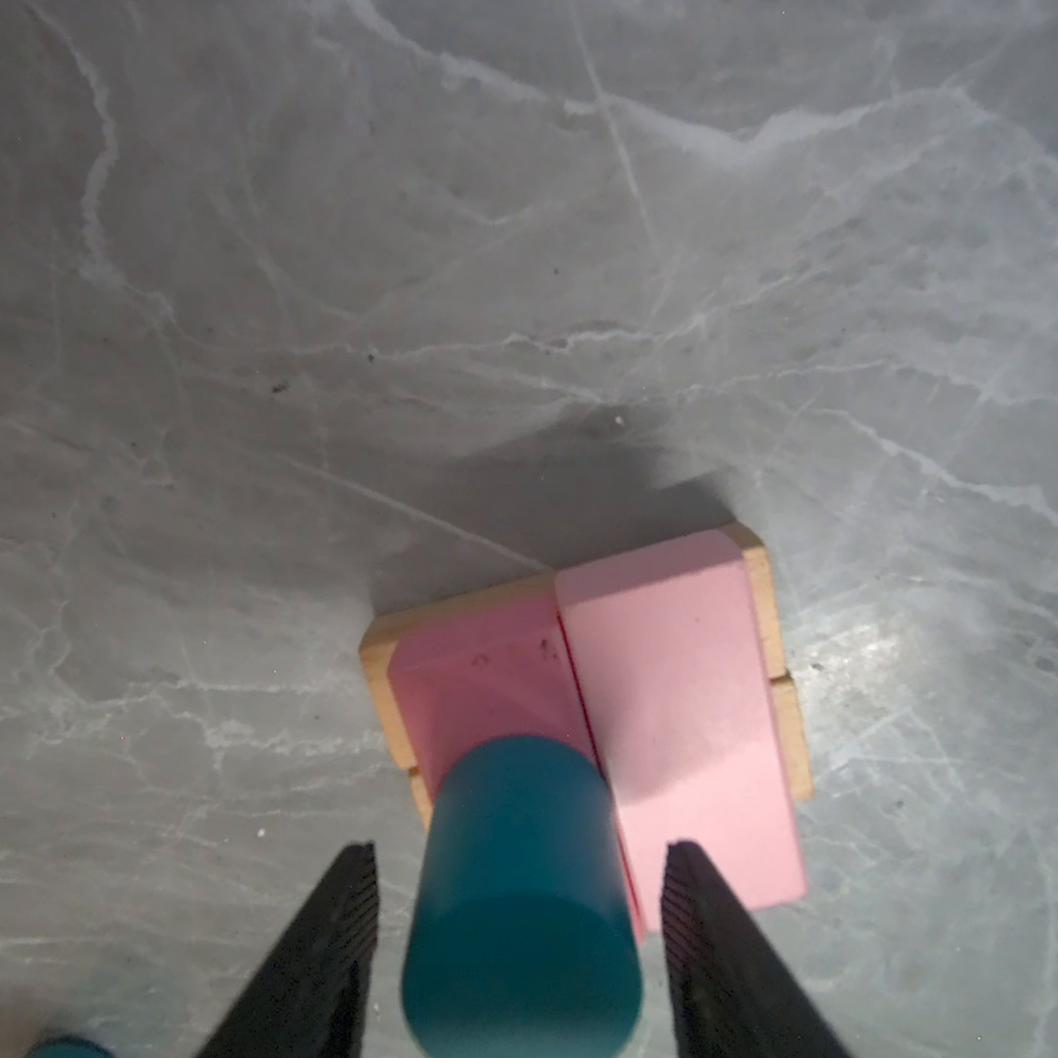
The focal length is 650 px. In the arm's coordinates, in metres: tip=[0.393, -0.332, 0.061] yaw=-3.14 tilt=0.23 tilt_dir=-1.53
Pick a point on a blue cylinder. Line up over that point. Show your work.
Blue cylinder: pixel (521, 967)
Where the gripper would land: (515, 887)
Offset right in the picture ≈ 0.001 m
Offset up in the picture ≈ 0.003 m
Picture right, in the arm's axes = (cos(yaw), sin(yaw)) = (cos(-3.14), sin(-3.14)) = (-1.000, -0.002)
Picture up, in the arm's axes = (-sin(yaw), cos(yaw)) = (0.002, -1.000)
Move = offset right × picture right + offset up × picture up = 0.001 × (-1.000, -0.002) + 0.003 × (0.002, -1.000) = (-0.001, -0.003) m
New position = tip + move = (0.393, -0.332) + (-0.001, -0.003) = (0.392, -0.335) m
Distance to move = √((-0.001)² + (-0.003)²) = 0.003 m
Lined up before the move (within 0.02 m)? 0.003 < 0.02, so yes
